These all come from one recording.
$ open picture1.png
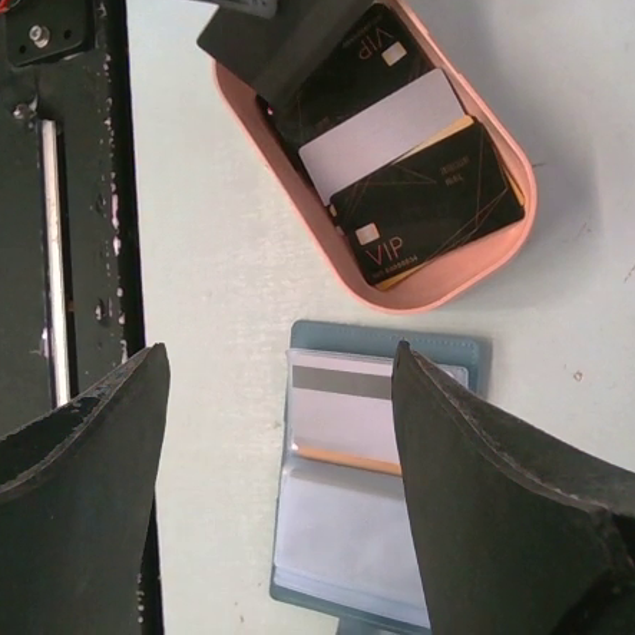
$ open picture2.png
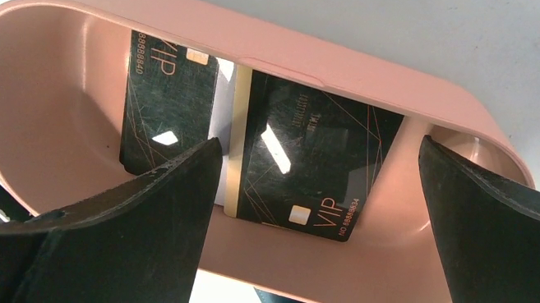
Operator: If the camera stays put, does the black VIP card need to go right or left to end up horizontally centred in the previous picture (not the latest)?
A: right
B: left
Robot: B: left
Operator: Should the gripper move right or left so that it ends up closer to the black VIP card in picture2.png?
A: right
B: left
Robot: B: left
